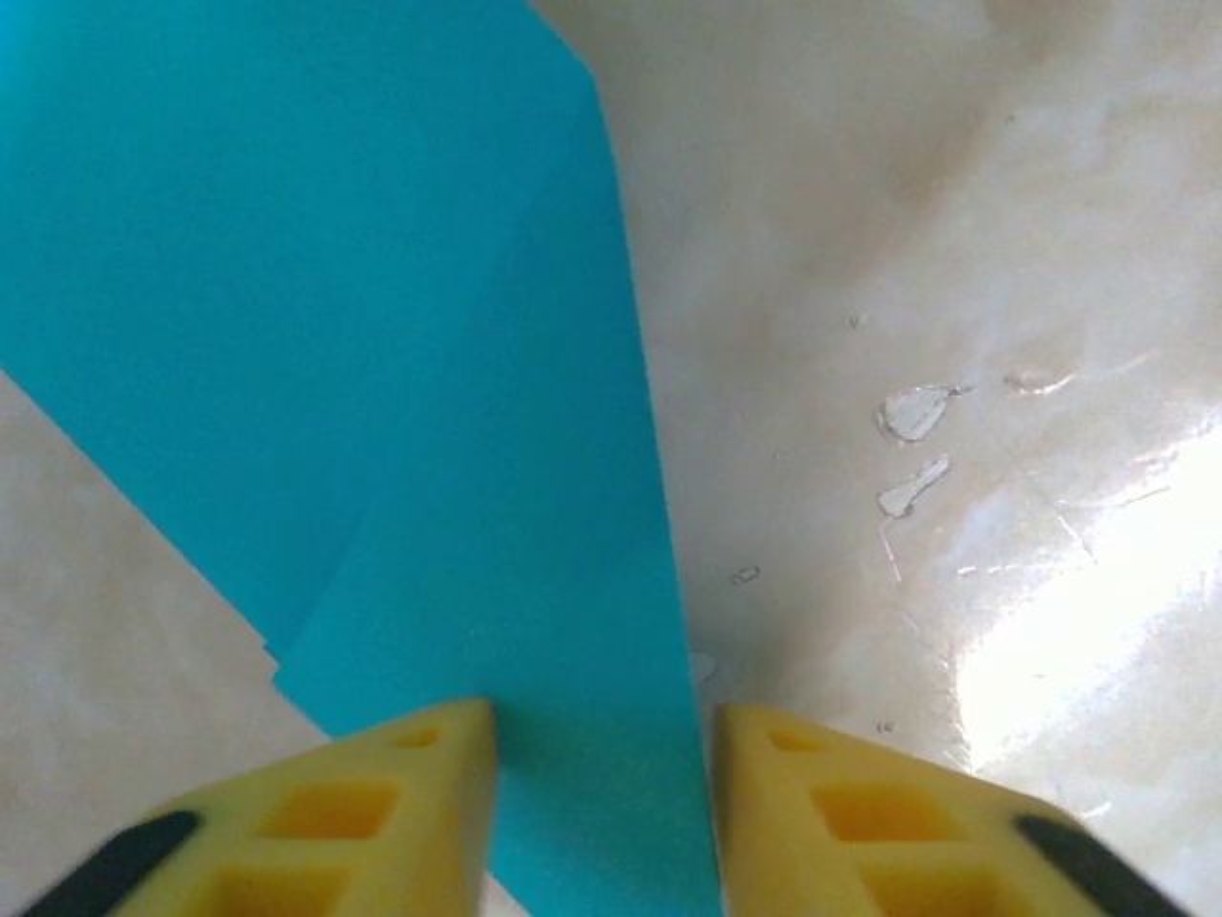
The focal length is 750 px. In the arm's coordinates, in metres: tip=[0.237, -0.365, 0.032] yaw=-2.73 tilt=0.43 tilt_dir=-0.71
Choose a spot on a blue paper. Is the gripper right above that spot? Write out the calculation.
Blue paper: at (316, 285)
Where the gripper would land: (614, 718)
Gap right in the image: about -0.045 m
Gap up in the image: about 0.059 m
Image right, in the arm's axes = (cos(yaw), sin(yaw)) = (cos(-2.73), sin(-2.73)) = (-0.916, -0.400)
Image up, in the arm's axes = (-sin(yaw), cos(yaw)) = (0.400, -0.916)
Move = gap right * image right + gap up * image up = -0.045 * (-0.916, -0.400) + 0.059 * (0.400, -0.916) = (0.065, -0.036) m
Target = tip + move = (0.237, -0.365) + (0.065, -0.036) = (0.302, -0.401) m
Distance to move = sqrt(0.065^2 + (-0.036)^2) = 0.074 m
Lined up (within 0.02 m)? 0.074 >= 0.02, so no
